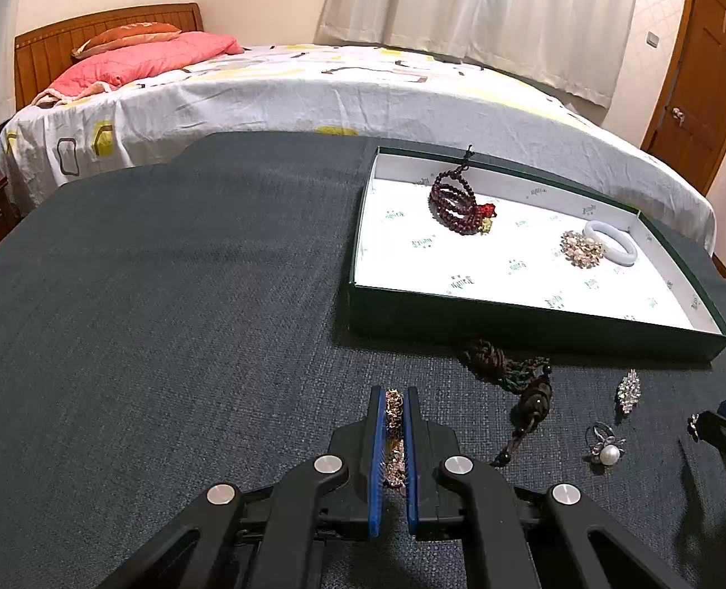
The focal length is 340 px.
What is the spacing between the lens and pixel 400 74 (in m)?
0.65

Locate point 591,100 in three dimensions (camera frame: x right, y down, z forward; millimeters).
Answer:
(1244, -1131, 1389)

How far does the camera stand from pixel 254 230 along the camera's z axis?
251 millimetres

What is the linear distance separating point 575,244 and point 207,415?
312mm

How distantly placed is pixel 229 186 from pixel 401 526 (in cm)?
30.6

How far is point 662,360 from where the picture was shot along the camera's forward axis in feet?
0.61

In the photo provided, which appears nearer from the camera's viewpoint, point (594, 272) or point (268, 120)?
point (594, 272)

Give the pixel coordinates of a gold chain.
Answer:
[395, 428]

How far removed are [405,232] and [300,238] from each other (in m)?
0.08

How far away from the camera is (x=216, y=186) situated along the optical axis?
30.2 centimetres

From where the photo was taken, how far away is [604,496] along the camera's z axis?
4.63 inches

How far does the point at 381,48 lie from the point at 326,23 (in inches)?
14.48

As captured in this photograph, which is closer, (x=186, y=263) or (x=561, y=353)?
(x=561, y=353)

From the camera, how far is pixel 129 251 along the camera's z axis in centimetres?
22.5

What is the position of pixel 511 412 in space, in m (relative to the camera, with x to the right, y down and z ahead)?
(0.075, 0.060, 0.155)

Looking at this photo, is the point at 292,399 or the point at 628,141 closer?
the point at 292,399

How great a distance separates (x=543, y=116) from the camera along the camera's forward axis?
0.46 metres

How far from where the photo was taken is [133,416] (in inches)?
5.32
